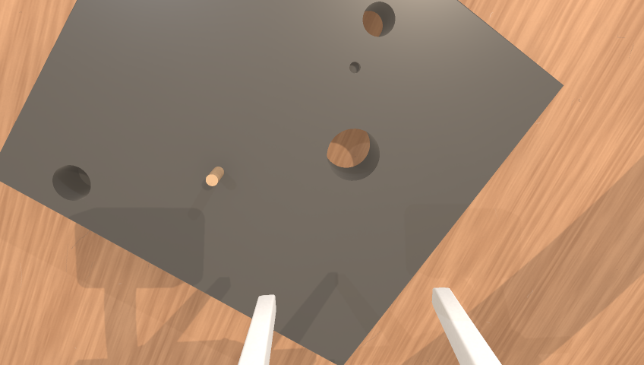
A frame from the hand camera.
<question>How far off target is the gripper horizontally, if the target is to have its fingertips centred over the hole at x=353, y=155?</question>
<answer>3.0 centimetres</answer>
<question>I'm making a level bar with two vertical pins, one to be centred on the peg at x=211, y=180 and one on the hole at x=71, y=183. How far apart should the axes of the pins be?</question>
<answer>6.7 centimetres</answer>
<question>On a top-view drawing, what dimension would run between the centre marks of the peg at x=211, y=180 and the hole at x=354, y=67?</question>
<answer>7.8 centimetres</answer>
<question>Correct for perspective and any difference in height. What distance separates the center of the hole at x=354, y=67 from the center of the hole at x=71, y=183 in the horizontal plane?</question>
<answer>13.9 centimetres</answer>
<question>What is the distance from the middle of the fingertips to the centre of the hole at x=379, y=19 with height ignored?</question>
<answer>9.1 centimetres</answer>
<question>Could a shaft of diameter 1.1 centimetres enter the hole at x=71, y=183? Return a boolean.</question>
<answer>true</answer>
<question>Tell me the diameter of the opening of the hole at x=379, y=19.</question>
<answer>1.4 centimetres</answer>
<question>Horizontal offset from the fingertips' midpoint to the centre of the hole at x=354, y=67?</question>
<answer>6.9 centimetres</answer>
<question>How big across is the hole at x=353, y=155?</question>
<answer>2.5 centimetres</answer>
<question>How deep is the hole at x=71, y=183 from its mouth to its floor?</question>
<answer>2.3 centimetres</answer>
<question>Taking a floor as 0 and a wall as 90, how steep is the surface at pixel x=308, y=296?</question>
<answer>0 deg</answer>
